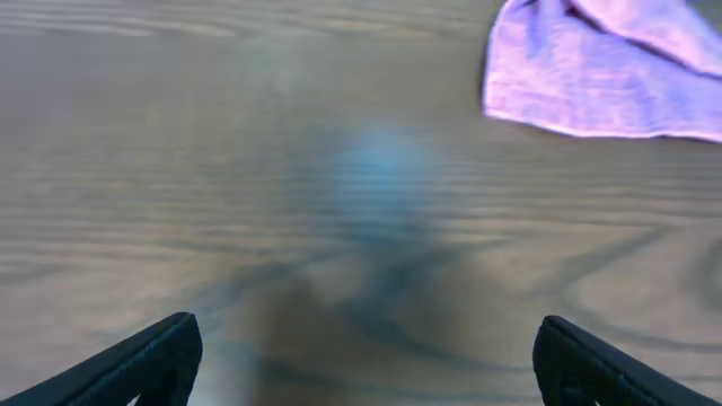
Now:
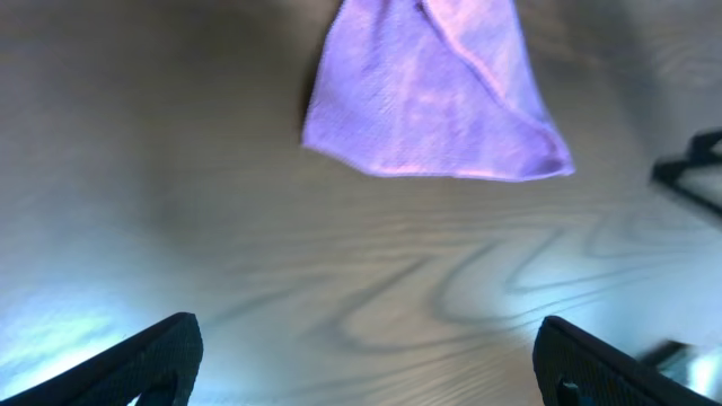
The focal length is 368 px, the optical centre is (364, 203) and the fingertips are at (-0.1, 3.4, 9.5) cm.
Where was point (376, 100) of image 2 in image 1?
[547, 79]
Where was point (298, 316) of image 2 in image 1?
[511, 273]
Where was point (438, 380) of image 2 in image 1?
out of view
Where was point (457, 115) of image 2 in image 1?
[644, 85]
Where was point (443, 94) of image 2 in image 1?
[620, 69]
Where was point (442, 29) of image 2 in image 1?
[600, 20]
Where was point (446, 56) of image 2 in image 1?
[612, 45]
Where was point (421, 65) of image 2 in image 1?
[587, 54]
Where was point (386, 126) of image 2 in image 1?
[564, 97]
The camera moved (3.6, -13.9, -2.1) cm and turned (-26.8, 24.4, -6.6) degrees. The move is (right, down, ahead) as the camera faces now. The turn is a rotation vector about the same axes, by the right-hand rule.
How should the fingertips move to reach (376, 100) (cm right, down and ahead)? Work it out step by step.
Same point in image 1: (547, 79)
Lens distortion: small
With the camera's turn undone = (547, 79) rotated by (26.8, -24.4, 6.6) degrees = (426, -113)
Disparity in y = -113 - 100 = -213 px
Pixels from centre = -113 - 203 = -316 px
Depth = (focal length * move down - pixels from centre * move ahead) / disparity = (368 * (-13.9) - (-316) * (-2.1)) / (-213) = (-5115.2 - 663.6) / (-213) = -5778.8 / (-213) = 27.1 cm
Right of the camera = (x - centre x) * depth / focal length = (376 - 364) * 27.1 / 368 = 0.9 cm
Down from the camera = (y - centre y) * depth / focal length = (100 - 203) * 27.1 / 368 = -7.6 cm
From the fingertips = (right, down, depth) - fingertips = (0.9, -7.6, 27.1) - (-0.1, 3.4, 9.5) = (1.0, -11.0, 17.6) cm
Between the fingers? no
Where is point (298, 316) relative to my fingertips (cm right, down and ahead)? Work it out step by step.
Same point in image 1: (511, 273)
Lens distortion: small
With the camera's turn undone = (511, 273) rotated by (26.8, -24.4, 6.6) degrees = (347, 103)
Disparity in y = 103 - 316 = -213 px
Pixels from centre = 103 - 203 = -100 px
Depth = (focal length * move down - pixels from centre * move ahead) / disparity = (368 * (-13.9) - (-100) * (-2.1)) / (-213) = (-5115.2 - 210) / (-213) = -5325.2 / (-213) = 25.0 cm
Right of the camera = (x - centre x) * depth / focal length = (298 - 364) * 25.0 / 368 = -4.5 cm
Down from the camera = (y - centre y) * depth / focal length = (316 - 203) * 25.0 / 368 = 7.7 cm
From the fingertips = (right, down, depth) - fingertips = (-4.5, 7.7, 25.0) - (-0.1, 3.4, 9.5) = (-4.4, 4.3, 15.5) cm
Between the fingers? no
